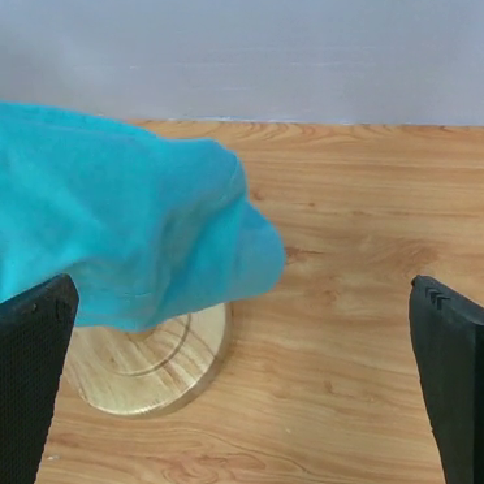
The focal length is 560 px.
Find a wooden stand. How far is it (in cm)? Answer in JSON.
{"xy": [138, 372], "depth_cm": 45.8}
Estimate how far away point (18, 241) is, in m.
0.20
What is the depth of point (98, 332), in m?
0.48
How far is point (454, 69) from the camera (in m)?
0.47
